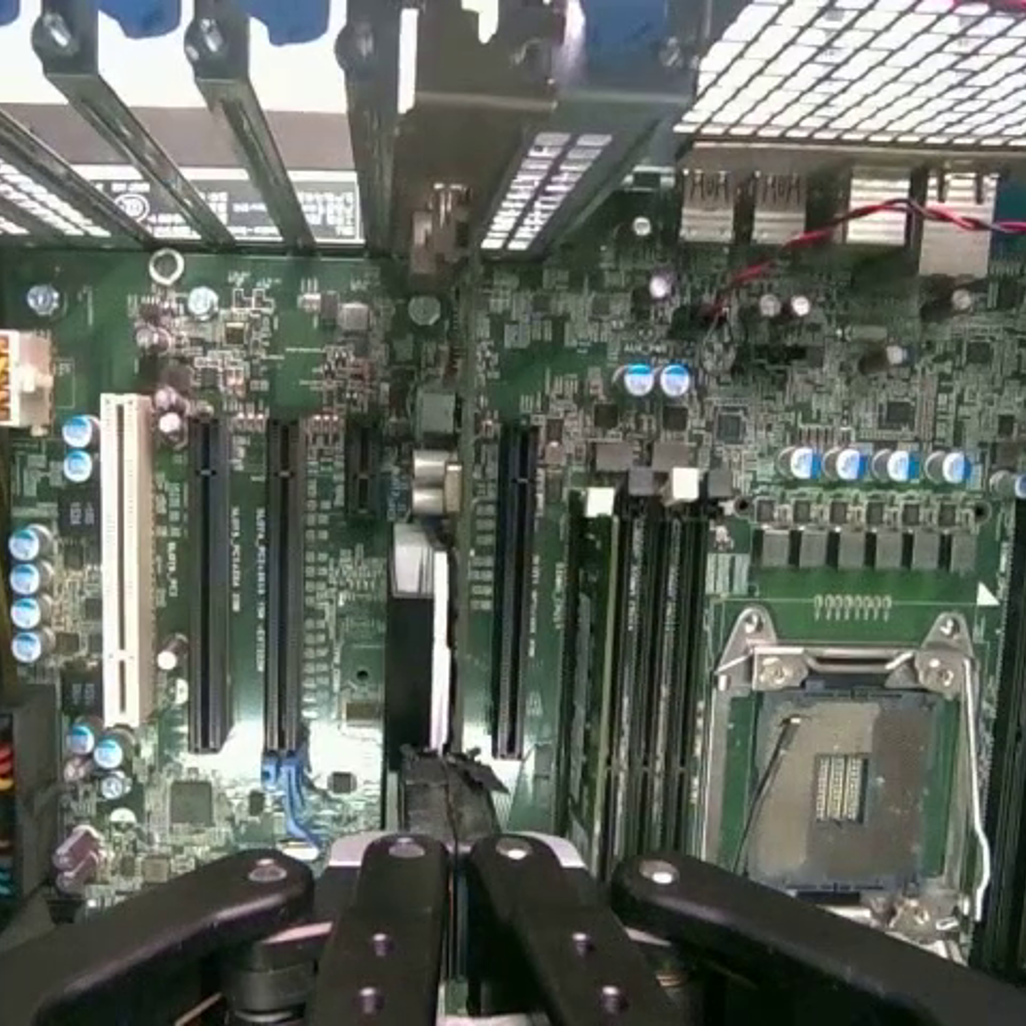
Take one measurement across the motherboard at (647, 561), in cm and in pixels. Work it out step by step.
True size ≈ 26.9 cm
Opposite edges: (19, 531), (1007, 579)
Apparent size = √((1007 − 19)² + (579 − 531)²) = 989 px
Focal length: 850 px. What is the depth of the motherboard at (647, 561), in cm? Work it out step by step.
Distance from the camera = focal length × true size / apparent size = 850 × 26.9 / 989 = 23.1 cm
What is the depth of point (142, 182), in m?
0.165
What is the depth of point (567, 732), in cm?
23.2
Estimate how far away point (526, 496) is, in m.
0.222
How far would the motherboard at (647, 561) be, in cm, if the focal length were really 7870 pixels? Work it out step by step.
Distance from the camera = focal length × true size / apparent size = 7870 × 26.9 / 989 = 214.1 cm
